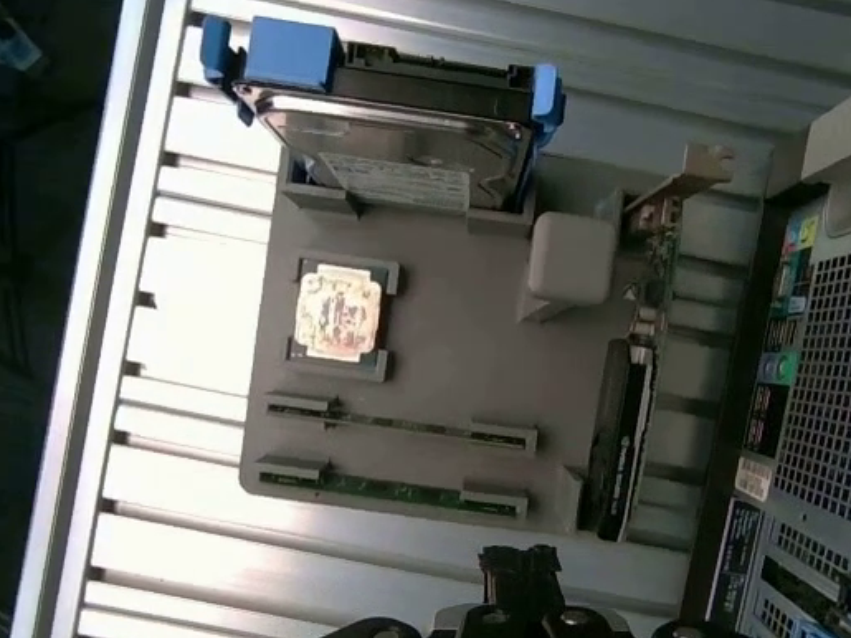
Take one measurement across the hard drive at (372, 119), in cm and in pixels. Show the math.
True size: about 10.9 cm
Edge pixels: (228, 94), (539, 148)
Apparent size = sqrt((539 - 228)^2 + (148 - 94)^2) = 316 px
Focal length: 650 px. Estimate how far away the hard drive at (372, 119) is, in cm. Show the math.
Distance from the camera = focal length * true size / apparent size = 650 * 10.9 / 316 = 22.4 cm
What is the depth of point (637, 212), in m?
0.314
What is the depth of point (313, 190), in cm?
32.0
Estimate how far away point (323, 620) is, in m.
0.367
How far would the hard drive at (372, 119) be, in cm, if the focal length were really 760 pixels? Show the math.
Distance from the camera = focal length * true size / apparent size = 760 * 10.9 / 316 = 26.2 cm
